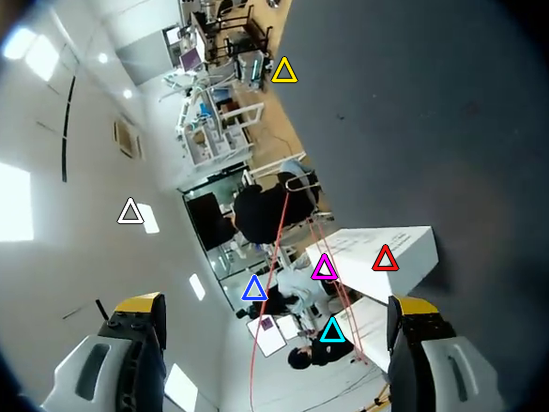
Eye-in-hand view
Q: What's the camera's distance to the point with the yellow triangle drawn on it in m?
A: 0.40
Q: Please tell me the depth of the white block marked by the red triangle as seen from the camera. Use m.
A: 0.21
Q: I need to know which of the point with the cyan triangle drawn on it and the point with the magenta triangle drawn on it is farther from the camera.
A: point with the cyan triangle drawn on it
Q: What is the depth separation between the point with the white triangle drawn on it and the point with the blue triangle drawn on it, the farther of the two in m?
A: 2.98
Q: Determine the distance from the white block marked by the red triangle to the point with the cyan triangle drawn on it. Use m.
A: 1.57
